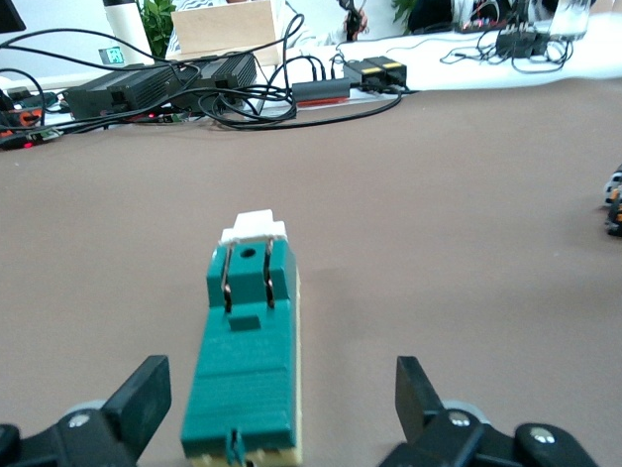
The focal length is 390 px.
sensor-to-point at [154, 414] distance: 135 mm
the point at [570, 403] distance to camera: 166 mm
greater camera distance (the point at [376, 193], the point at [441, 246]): the point at [376, 193]
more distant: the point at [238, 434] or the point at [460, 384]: the point at [460, 384]
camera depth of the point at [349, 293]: 240 mm
